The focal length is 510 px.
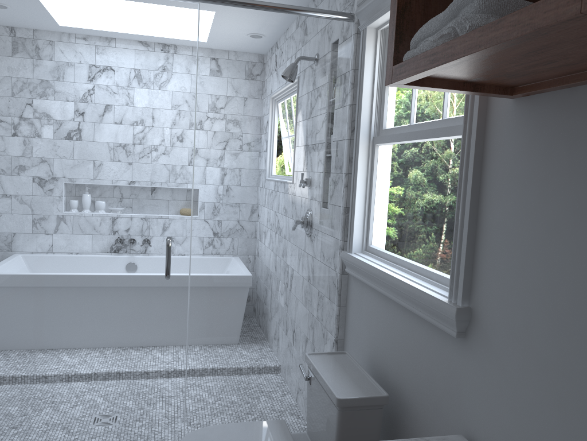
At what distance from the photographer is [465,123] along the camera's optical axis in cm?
149

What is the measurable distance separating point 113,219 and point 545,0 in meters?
5.88

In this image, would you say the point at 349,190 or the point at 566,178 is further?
the point at 349,190

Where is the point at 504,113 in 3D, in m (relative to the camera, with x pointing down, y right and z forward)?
(-0.28, 0.56, 1.35)

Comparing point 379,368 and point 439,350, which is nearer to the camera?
point 439,350

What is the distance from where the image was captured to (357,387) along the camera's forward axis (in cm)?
186

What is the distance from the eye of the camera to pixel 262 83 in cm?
740

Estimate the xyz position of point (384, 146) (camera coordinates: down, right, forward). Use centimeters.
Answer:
(-73, 90, 502)

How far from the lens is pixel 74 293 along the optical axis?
501 centimetres

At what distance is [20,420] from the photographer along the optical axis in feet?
13.2

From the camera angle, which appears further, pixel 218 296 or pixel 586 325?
pixel 218 296

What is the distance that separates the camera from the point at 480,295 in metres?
1.43

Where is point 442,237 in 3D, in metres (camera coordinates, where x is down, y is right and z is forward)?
(0.41, 3.64, 12.43)

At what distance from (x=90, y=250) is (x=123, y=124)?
169 cm

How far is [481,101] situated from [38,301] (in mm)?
4773

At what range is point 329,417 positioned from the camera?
1849 mm

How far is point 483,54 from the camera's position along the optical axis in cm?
87

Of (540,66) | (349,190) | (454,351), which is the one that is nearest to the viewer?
(540,66)

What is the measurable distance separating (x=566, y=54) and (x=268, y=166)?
587 cm

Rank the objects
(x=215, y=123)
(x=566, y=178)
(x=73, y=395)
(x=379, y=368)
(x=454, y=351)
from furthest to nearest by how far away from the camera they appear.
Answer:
(x=215, y=123) > (x=73, y=395) > (x=379, y=368) > (x=454, y=351) > (x=566, y=178)

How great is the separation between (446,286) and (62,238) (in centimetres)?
522

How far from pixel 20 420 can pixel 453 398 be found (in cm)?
378

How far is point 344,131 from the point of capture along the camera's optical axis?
18.7ft
